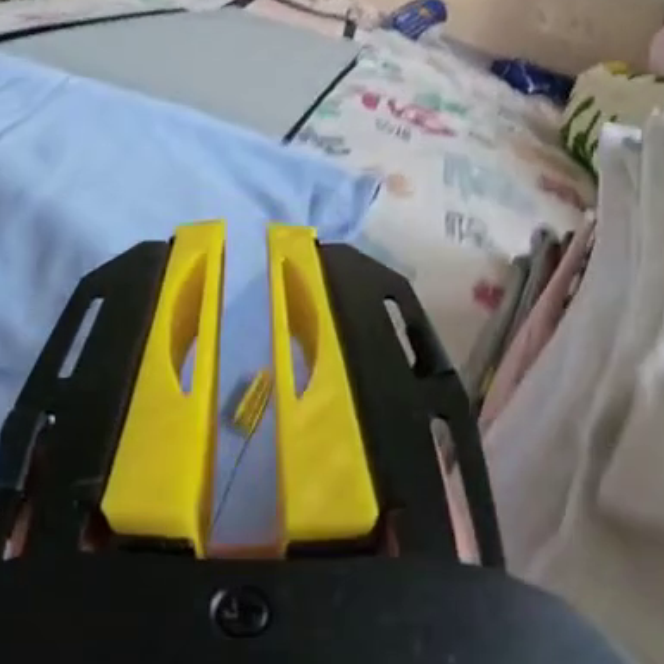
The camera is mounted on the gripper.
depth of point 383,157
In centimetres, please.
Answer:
67.7 cm.
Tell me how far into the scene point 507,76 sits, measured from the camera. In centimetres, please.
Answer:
196.8 cm.
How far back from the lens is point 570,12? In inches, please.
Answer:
84.5 in.
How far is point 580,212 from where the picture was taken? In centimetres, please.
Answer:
81.5 cm.
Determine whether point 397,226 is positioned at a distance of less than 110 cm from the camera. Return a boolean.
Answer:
True
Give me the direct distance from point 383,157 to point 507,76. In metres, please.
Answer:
1.732 m.
